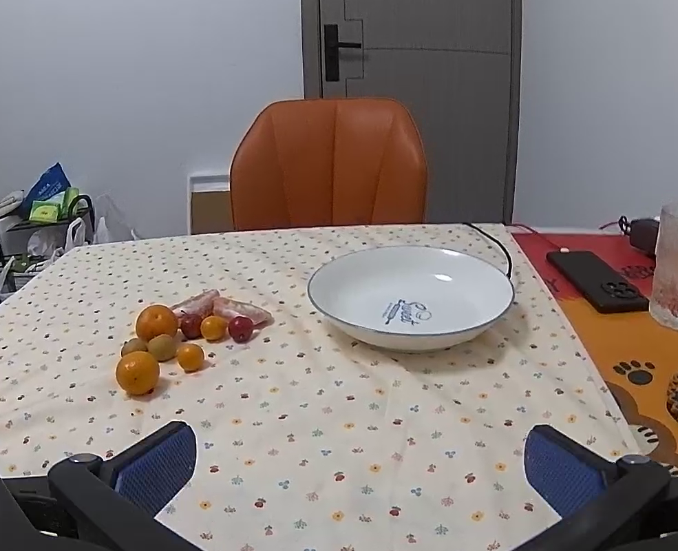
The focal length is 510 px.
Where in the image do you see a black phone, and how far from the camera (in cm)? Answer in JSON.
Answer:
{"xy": [599, 281], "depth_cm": 57.9}

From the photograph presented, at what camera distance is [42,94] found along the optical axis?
1964mm

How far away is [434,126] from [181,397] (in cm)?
188.2

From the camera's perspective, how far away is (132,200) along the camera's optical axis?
7.158 ft

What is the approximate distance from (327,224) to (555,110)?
975mm

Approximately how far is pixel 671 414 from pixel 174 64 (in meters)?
2.127

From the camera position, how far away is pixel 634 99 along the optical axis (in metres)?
1.107

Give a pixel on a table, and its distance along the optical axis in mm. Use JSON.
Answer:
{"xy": [413, 470], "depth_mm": 331}

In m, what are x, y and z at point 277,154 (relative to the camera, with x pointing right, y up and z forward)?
(-0.154, 0.301, 1.248)

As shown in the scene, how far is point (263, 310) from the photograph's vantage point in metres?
0.553

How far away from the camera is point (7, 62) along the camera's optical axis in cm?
188.3

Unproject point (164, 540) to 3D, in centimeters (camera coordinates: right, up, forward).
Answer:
(-2.5, -3.6, 6.1)

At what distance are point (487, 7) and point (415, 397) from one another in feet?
6.438

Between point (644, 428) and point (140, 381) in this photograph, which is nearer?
point (644, 428)

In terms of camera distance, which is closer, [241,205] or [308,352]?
[308,352]

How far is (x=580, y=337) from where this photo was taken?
1.582 ft

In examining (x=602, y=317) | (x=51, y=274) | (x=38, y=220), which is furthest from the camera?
(x=38, y=220)

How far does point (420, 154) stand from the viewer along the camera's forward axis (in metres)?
1.146

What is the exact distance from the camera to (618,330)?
1.604 ft

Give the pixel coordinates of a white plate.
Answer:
[365,319]
